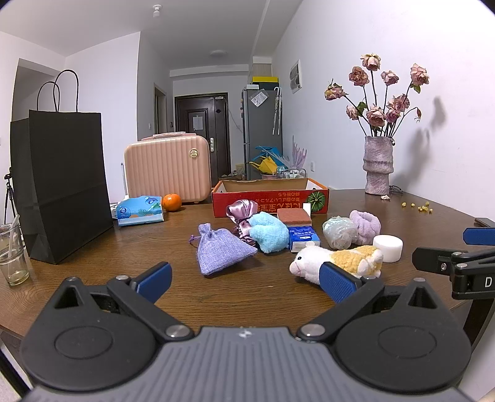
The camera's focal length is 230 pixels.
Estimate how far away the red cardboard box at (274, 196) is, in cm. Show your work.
True span ~ 32.2 cm
Opposite edges: (212, 199), (328, 195)
Apparent span = sqrt((328 - 212)**2 + (199 - 195)**2) = 116 px
Depth = focal length * true span / apparent span = 230 * 32.2 / 116 = 63.8 cm
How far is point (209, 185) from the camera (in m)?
0.792
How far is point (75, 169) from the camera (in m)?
0.429
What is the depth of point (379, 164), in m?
0.795
